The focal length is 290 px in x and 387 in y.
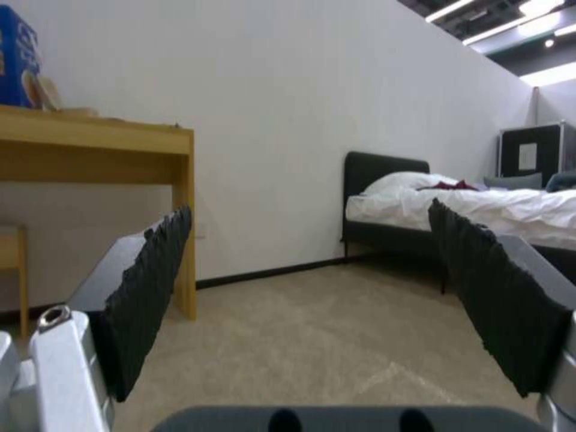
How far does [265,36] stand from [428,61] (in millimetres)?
2211

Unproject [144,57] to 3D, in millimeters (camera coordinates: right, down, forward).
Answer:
(-900, -744, 1783)

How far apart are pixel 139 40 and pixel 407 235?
212.6 cm

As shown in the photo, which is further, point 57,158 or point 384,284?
point 384,284

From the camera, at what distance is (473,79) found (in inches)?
160.16

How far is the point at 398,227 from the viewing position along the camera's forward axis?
2.353 metres

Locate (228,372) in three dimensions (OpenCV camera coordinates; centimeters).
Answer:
(-24.2, 45.1, 114.2)

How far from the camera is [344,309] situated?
175.0 centimetres

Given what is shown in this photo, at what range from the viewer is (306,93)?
2.486 m

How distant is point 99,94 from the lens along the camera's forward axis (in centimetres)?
167.5

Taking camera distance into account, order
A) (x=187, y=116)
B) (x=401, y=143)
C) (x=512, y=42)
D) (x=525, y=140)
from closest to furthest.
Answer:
(x=187, y=116) < (x=401, y=143) < (x=525, y=140) < (x=512, y=42)

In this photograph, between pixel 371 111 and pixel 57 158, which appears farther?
pixel 371 111

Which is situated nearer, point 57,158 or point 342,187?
point 57,158

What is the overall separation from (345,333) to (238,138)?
4.244ft

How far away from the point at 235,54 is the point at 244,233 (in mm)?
984

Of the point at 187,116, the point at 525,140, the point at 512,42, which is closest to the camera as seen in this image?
the point at 187,116

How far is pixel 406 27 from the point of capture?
3.193 metres

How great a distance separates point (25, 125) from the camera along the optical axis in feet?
4.031

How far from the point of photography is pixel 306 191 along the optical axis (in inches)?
99.57

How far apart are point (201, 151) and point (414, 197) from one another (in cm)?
161.6

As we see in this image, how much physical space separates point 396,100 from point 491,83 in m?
2.304

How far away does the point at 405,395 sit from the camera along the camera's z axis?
1.036 metres

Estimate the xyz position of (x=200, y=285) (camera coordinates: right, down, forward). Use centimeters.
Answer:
(-62.6, 35.1, 203.7)
